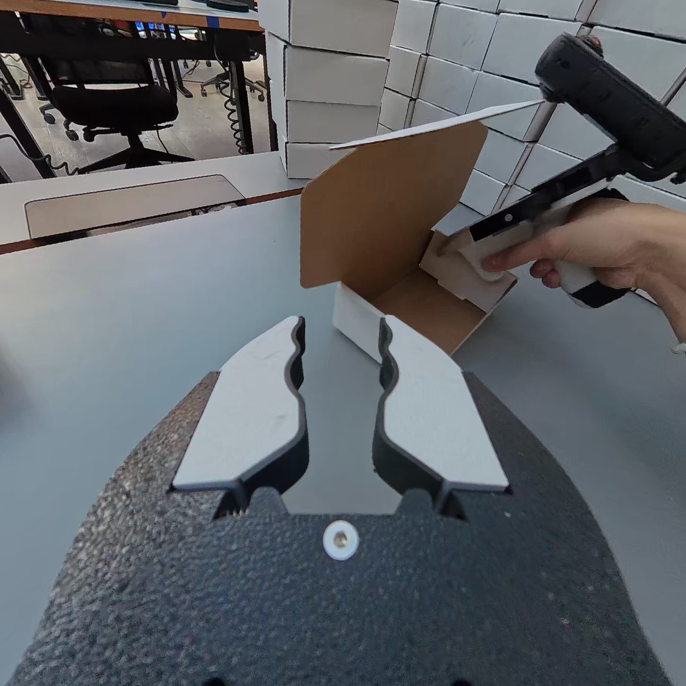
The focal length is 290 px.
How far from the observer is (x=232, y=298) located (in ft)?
0.991

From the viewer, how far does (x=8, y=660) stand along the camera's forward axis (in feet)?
0.444

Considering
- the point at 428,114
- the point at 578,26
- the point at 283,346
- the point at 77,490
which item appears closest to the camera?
the point at 283,346

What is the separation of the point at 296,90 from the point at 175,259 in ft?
0.966

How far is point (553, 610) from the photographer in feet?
0.136

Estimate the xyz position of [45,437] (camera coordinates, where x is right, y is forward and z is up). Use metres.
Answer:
(-0.205, 0.198, -0.065)

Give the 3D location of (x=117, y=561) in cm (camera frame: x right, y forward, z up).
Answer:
(-3.9, 5.0, -3.8)

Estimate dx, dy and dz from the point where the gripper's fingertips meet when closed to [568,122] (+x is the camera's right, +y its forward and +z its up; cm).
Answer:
(28.4, 21.9, 26.6)

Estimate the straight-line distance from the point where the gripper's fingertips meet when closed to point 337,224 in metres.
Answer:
0.081

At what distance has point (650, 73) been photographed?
0.976ft

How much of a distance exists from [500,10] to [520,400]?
0.484m

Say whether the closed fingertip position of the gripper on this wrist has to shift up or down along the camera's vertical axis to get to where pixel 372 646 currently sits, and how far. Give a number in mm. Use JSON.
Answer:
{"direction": "down", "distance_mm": 51}

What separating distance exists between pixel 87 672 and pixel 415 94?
0.672 metres

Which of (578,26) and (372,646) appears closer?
(372,646)

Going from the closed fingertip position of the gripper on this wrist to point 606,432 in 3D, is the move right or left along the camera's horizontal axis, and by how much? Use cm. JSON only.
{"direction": "right", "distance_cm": 22.7}

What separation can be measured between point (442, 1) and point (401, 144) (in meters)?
0.452

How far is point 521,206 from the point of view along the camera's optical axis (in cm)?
22.7

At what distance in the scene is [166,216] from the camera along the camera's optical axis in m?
0.390

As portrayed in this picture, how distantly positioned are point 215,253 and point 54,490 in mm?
262

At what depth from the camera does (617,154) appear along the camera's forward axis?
0.196m

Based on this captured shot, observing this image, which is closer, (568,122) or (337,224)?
(337,224)

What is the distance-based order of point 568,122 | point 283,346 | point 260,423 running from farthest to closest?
1. point 568,122
2. point 283,346
3. point 260,423

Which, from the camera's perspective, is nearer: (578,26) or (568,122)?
(578,26)

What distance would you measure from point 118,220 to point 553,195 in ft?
1.544

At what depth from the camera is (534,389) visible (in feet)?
0.880

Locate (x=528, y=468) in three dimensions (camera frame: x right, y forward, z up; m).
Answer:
(0.041, 0.064, -0.028)

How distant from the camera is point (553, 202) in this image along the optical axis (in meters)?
0.218
